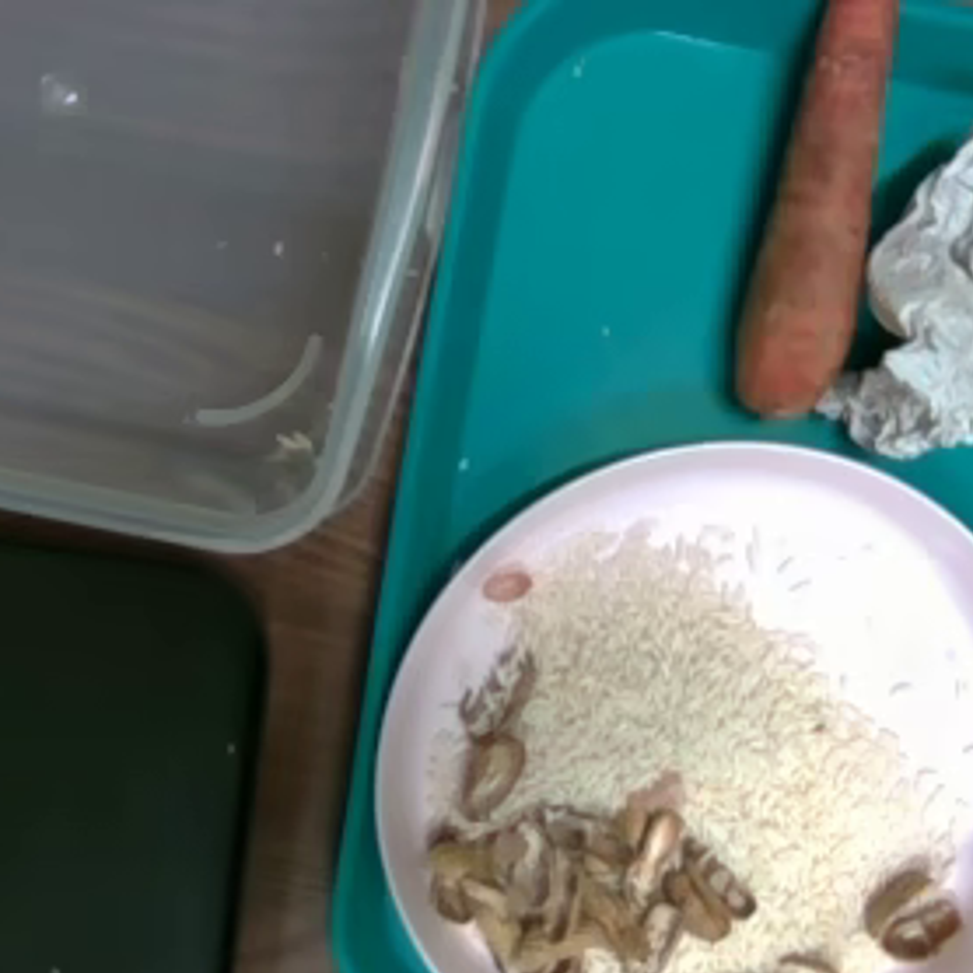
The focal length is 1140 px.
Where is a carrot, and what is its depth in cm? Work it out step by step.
Pixel: (803, 299)
Edges: (779, 198), (868, 216)
Apparent size = sqrt((868 - 779)**2 + (216 - 198)**2) = 91 px
Actual size ~ 2.1 cm
Distance = focal length * actual size / apparent size = 1140 * 2.1 / 91 = 26.3 cm
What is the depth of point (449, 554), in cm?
31.0
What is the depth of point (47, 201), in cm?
29.1
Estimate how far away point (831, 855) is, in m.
0.321
